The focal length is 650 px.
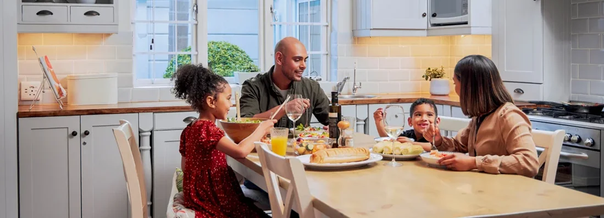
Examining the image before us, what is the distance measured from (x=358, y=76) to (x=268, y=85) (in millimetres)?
1904

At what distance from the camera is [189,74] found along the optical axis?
2764 mm

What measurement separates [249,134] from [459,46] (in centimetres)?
319

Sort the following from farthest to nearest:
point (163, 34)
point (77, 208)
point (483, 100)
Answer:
point (163, 34) > point (77, 208) > point (483, 100)

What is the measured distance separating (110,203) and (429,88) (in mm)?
2788

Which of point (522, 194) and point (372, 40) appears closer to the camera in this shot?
point (522, 194)

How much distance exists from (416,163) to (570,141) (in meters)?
1.46

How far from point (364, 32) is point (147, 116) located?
188 centimetres

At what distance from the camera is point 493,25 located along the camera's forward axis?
4.55 metres

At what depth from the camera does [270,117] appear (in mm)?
3207

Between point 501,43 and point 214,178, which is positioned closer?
point 214,178

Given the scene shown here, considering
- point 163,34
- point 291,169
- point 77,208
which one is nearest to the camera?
point 291,169

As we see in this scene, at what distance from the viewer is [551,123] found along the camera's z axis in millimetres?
3588

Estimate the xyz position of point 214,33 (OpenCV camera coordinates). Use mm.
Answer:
(-994, -848, 7371)

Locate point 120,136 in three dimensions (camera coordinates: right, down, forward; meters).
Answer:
(-0.68, 0.10, 2.44)

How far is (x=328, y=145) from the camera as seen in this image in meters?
2.60

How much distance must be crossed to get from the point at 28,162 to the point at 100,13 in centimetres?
106

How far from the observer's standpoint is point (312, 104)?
369 centimetres

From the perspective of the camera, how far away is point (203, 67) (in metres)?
2.79

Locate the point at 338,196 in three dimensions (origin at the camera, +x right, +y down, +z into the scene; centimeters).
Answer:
(10, 24, 182)

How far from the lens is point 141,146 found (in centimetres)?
420

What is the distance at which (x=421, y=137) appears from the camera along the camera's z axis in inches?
117

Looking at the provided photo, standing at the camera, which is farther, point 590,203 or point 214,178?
point 214,178
